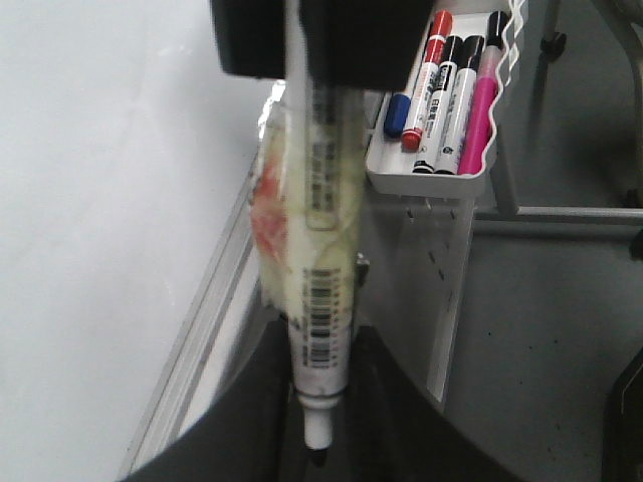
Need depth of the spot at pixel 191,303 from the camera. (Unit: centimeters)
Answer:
approximately 16.2 centimeters
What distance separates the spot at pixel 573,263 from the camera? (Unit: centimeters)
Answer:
approximately 95.5 centimeters
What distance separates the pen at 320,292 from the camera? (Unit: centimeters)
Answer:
approximately 9.5 centimeters
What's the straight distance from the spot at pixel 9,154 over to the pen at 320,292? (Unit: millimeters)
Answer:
approximately 118 millimeters
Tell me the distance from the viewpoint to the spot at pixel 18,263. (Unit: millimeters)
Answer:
approximately 146 millimeters
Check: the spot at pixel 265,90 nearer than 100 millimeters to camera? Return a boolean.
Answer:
false
